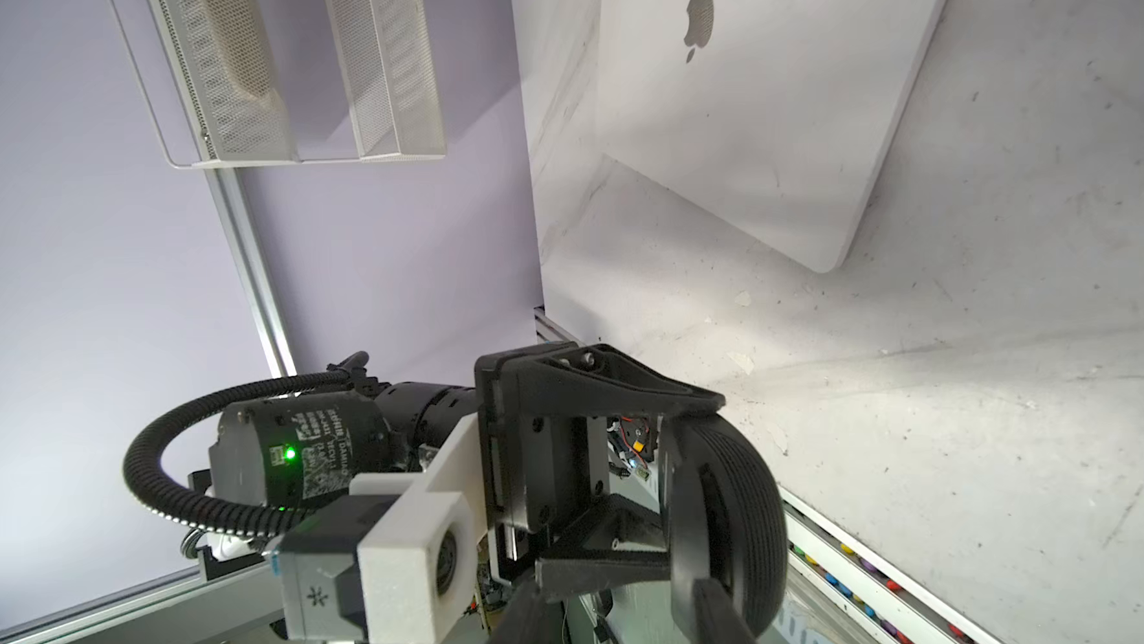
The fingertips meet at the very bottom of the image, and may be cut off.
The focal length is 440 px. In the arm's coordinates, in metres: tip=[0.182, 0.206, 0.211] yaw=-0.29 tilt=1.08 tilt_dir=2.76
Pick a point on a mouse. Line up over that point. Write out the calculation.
Mouse: pixel (729, 509)
Where the gripper would land: (1041, 397)
Offset right in the image ≈ -0.013 m
Offset up in the image ≈ -0.004 m
Image right, in the arm's axes = (cos(yaw), sin(yaw)) = (cos(-0.29), sin(-0.29)) = (0.958, -0.286)
Image up, in the arm's axes = (-sin(yaw), cos(yaw)) = (0.286, 0.958)
Move = offset right × image right + offset up × image up = -0.013 × (0.958, -0.286) + (-0.004) × (0.286, 0.958) = (-0.014, 0.000) m
Target = tip + move = (0.182, 0.206) + (-0.014, 0.000) = (0.168, 0.206) m
Length of the move = √((-0.014)² + 0.000²) = 0.014 m
Already lined up (within 0.02 m)? 0.014 < 0.02, so yes
